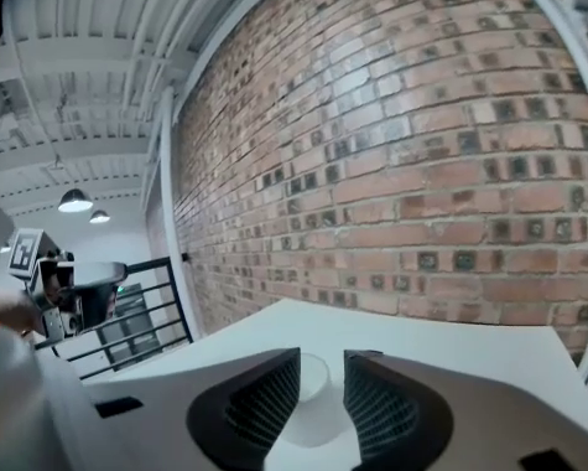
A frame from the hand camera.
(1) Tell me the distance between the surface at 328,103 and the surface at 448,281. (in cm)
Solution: I get 57.1 cm.
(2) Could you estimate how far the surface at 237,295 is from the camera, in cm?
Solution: About 102.7 cm.
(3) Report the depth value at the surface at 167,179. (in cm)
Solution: The camera is 142.1 cm from the surface at 167,179.
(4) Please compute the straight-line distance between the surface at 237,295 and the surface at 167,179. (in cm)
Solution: Straight line: 116.2 cm.
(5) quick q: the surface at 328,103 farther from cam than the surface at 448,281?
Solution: Yes
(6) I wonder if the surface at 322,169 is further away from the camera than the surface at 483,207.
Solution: Yes
